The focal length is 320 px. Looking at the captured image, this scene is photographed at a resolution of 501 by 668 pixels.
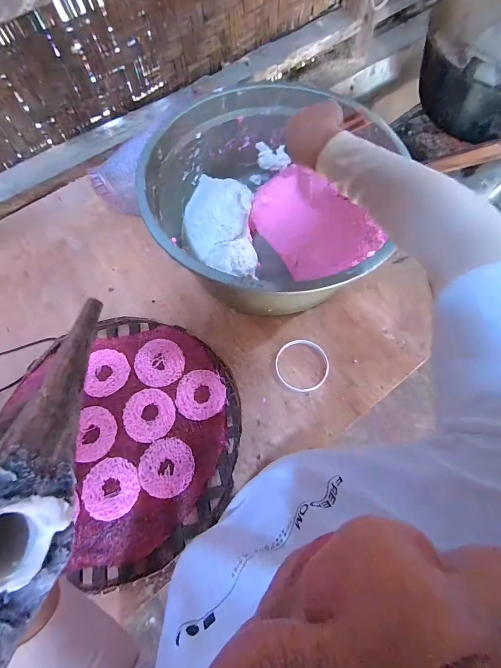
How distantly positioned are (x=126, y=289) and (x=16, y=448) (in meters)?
0.456

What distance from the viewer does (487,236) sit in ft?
0.956

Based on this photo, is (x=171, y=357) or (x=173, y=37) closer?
(x=171, y=357)

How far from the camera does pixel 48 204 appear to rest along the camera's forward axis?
2.256 ft

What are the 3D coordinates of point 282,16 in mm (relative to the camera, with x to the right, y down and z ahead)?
(90, -879, 890)

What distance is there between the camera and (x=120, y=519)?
1.500ft

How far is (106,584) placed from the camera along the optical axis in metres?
0.435

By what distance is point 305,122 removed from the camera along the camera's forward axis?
0.383 meters

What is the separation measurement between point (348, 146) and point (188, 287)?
358 mm

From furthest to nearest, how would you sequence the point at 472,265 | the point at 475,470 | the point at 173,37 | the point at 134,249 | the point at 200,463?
the point at 173,37 → the point at 134,249 → the point at 200,463 → the point at 472,265 → the point at 475,470

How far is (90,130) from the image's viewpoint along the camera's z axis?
0.805m

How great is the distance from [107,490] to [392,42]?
5.161 ft

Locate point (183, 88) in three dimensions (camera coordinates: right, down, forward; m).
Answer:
(-0.178, -0.656, 0.857)

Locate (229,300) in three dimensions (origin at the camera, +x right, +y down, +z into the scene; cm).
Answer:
(-3.8, -6.3, 59.1)

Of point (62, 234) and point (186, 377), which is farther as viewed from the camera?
point (62, 234)

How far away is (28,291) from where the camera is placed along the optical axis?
60.4cm

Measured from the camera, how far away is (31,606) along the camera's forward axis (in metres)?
0.169

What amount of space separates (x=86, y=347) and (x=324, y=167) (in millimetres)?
317

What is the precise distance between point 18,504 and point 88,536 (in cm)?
35.5

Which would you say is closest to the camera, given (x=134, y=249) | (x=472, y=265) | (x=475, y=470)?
(x=475, y=470)

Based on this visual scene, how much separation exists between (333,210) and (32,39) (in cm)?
68.0

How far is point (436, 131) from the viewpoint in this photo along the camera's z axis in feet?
2.998

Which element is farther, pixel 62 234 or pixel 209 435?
pixel 62 234
